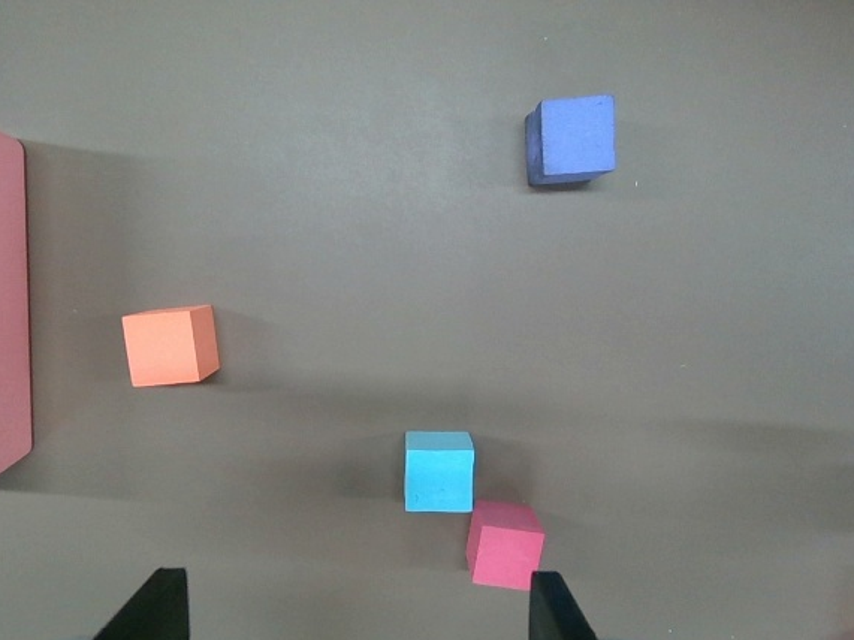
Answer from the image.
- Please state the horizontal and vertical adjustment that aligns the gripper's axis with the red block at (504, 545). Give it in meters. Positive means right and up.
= 0.107, -0.133
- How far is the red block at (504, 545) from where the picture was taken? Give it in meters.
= 0.528
